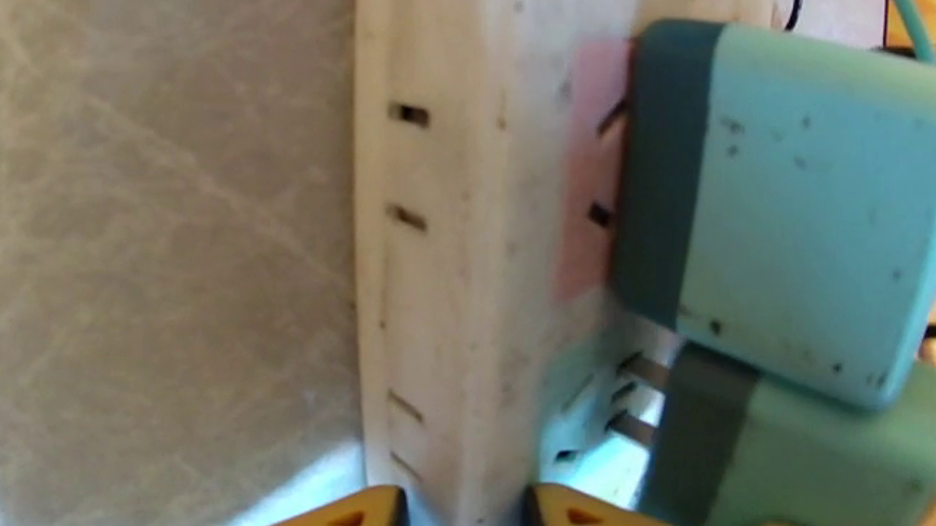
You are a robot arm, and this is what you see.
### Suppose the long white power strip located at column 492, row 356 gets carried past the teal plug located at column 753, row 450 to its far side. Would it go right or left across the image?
right

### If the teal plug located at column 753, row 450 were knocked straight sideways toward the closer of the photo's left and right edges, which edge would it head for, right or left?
right

